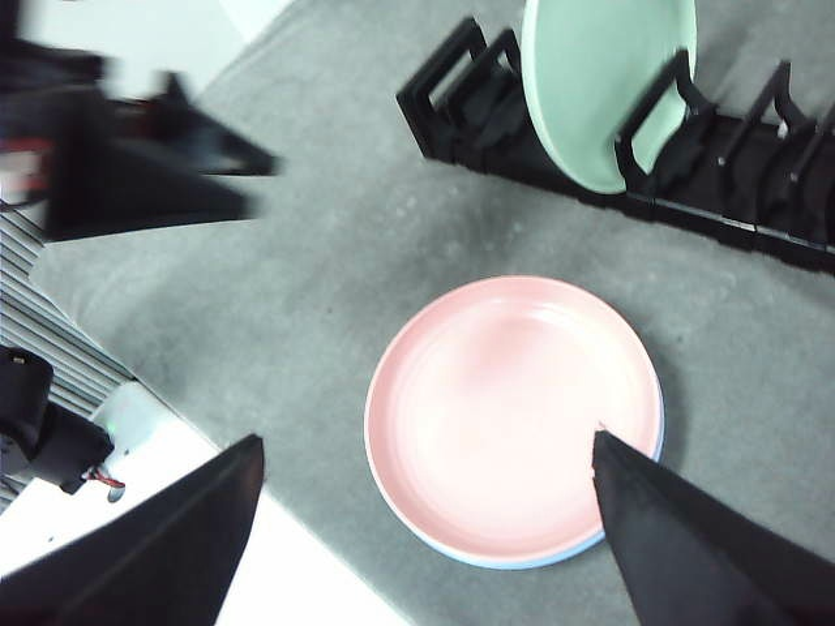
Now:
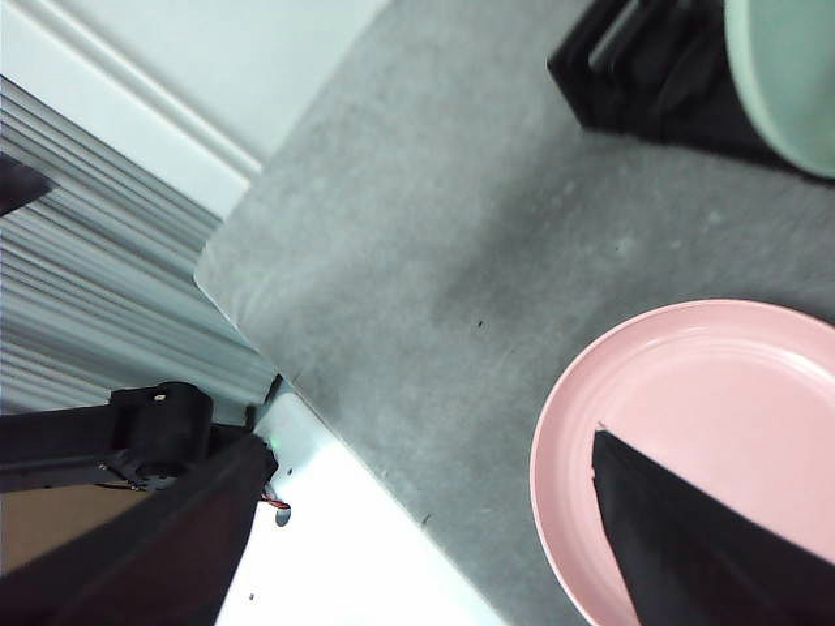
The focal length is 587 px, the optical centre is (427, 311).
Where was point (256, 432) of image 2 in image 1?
[92, 418]
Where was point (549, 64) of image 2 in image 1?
[398, 97]
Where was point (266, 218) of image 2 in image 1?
hidden
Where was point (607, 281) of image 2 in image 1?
[437, 274]
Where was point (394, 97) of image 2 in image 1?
[260, 121]
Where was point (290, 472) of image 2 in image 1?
[127, 453]
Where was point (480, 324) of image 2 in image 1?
[330, 311]
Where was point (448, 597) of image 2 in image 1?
[283, 544]
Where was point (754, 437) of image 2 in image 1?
[538, 382]
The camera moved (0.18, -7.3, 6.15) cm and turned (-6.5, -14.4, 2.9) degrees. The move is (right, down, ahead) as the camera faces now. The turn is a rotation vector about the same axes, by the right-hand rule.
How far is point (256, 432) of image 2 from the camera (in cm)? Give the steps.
Match in image 1: (92, 418)
Lens distortion: small
Corrected for the turn = (92, 418) rotated by (6.5, 14.4, -2.9) degrees = (273, 354)
Shift in y = 354 - 432 = -78 px
Pixels from centre = 354 - 311 = 43 px
Depth = (focal length · move down - pixels from centre · move ahead) / shift = (587 · (-7.3) - 43 · 6.15) / (-78) = (-4285.1 - 264.45) / (-78) = -4549.55 / (-78) = 58.3 cm
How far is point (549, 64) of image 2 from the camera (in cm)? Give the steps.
Match in image 1: (398, 97)
Lens distortion: small
Corrected for the turn = (398, 97) rotated by (6.5, 14.4, -2.9) degrees = (536, 11)
Shift in y = 11 - 64 = -53 px
Pixels from centre = 11 - 311 = -300 px
Depth = (focal length · move down - pixels from centre · move ahead) / shift = (587 · (-7.3) - (-300) · 6.15) / (-53) = (-4285.1 - (-1845)) / (-53) = -2440.1 / (-53) = 46.0 cm
